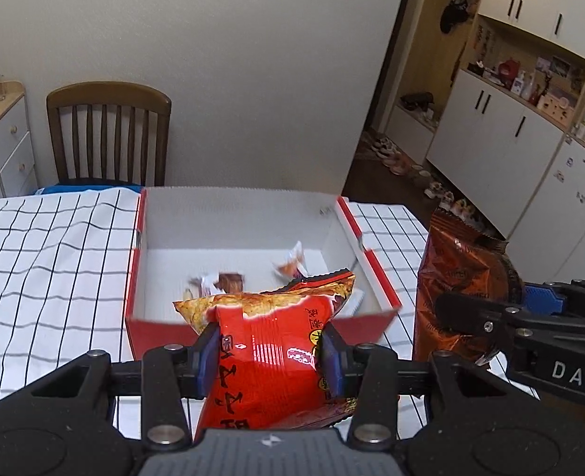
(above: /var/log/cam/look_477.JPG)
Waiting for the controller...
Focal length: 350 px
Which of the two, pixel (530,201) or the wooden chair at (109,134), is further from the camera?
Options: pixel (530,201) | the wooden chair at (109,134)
pixel (530,201)
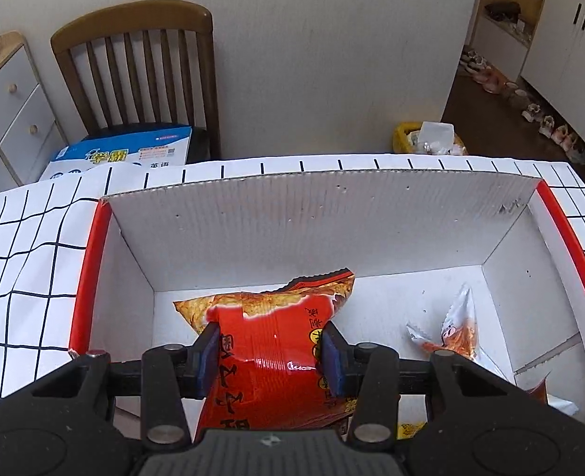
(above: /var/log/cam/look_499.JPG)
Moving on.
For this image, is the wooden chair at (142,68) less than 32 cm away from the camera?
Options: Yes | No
No
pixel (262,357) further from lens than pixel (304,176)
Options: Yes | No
No
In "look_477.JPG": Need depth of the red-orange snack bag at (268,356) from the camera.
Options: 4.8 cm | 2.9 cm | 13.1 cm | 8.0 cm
13.1 cm
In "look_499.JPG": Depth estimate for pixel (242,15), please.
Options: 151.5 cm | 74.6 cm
74.6 cm
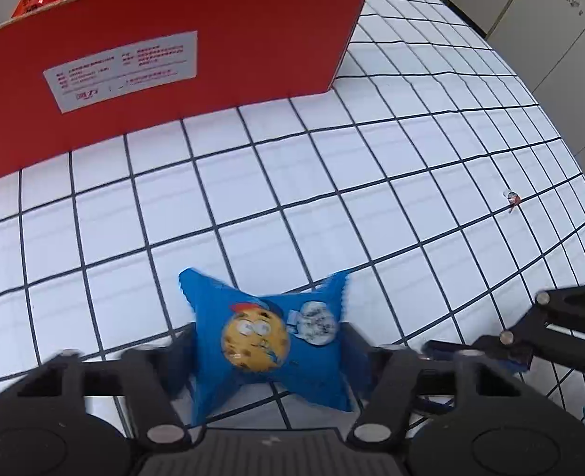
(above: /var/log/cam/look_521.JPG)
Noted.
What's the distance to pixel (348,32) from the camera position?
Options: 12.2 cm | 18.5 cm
18.5 cm
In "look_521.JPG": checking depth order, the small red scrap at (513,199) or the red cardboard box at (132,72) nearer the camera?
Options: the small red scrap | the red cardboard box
the red cardboard box
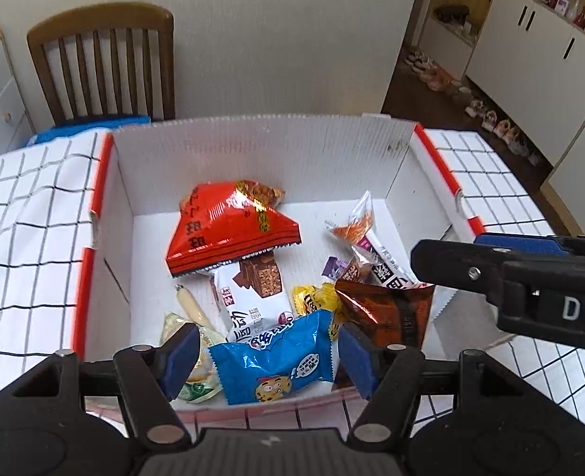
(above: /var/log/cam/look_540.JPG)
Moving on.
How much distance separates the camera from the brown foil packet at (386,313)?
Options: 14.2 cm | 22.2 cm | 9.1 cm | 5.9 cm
22.2 cm
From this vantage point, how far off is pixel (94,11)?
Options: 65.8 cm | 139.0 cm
65.8 cm
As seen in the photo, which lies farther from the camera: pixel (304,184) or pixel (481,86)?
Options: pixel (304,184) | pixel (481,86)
pixel (481,86)
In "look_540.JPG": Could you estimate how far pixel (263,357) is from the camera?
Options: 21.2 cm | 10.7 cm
21.2 cm
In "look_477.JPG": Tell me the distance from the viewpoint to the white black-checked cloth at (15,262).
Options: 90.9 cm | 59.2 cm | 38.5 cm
38.5 cm
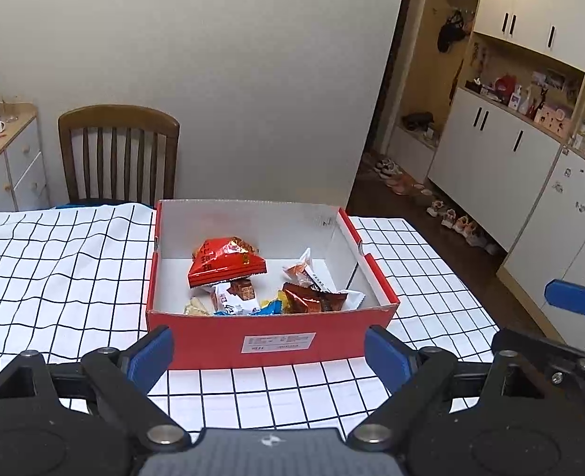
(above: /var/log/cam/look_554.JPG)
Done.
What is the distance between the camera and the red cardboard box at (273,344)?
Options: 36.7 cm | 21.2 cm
36.7 cm
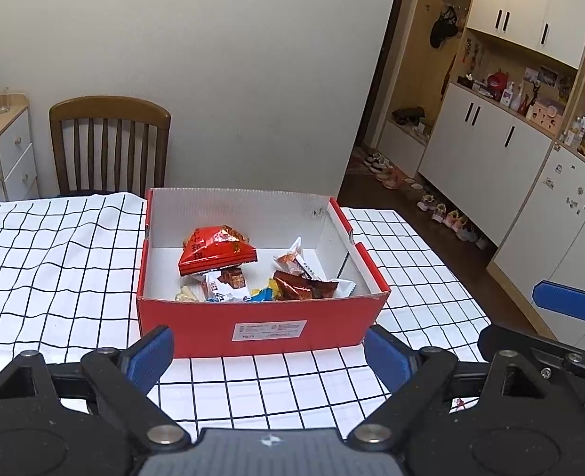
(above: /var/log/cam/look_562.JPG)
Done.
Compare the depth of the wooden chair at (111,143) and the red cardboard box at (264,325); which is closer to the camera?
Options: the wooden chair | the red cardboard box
the red cardboard box
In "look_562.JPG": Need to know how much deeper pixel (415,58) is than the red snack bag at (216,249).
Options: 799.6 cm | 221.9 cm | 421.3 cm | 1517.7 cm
221.9 cm
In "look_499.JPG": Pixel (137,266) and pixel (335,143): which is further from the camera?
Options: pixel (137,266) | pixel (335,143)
pixel (335,143)
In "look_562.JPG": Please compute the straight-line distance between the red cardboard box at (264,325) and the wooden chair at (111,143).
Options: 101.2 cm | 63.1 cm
101.2 cm
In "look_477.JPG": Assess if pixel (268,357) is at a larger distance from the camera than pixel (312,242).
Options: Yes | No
No
